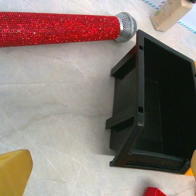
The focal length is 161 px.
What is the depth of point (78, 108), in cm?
22.3
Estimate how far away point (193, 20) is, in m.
0.510
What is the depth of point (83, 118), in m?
0.221
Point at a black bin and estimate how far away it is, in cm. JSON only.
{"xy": [162, 102], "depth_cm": 30.0}
